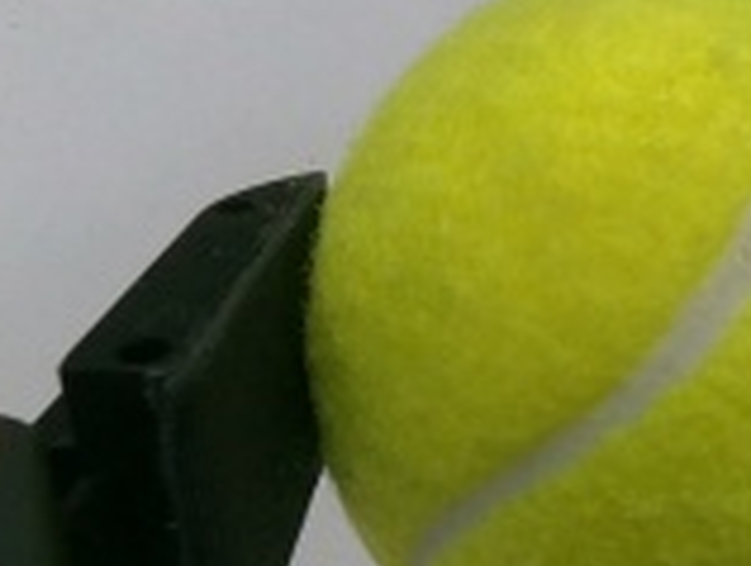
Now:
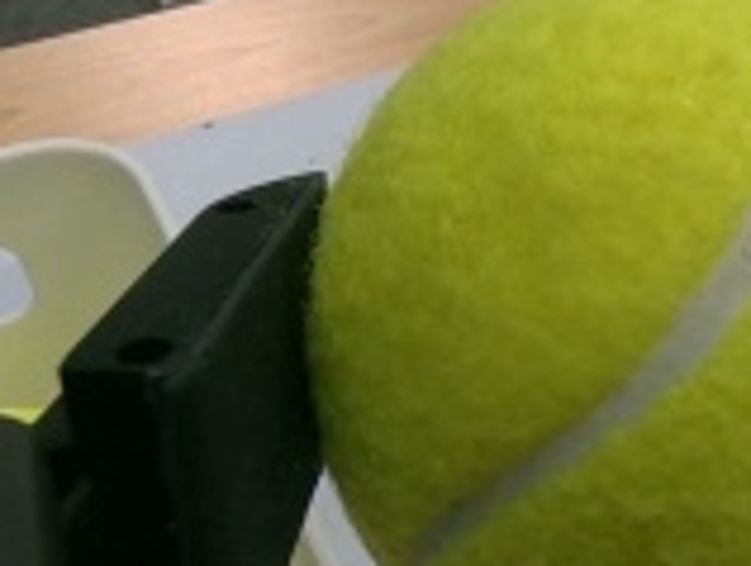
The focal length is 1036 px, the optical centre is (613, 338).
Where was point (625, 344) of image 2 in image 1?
moved
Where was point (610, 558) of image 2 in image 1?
moved
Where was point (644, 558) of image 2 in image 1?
moved
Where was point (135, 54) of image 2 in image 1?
out of view
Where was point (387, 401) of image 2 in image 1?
on the gripper
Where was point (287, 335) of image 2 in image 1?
on the gripper
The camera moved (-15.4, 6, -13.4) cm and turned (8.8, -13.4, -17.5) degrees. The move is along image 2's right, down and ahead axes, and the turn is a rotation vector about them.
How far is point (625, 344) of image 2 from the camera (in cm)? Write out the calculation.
Same point in image 1: it moved, so can't triangulate
Depth ≈ 7.4 cm
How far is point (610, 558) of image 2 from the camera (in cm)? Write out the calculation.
Same point in image 1: it moved, so can't triangulate
Depth ≈ 7.7 cm
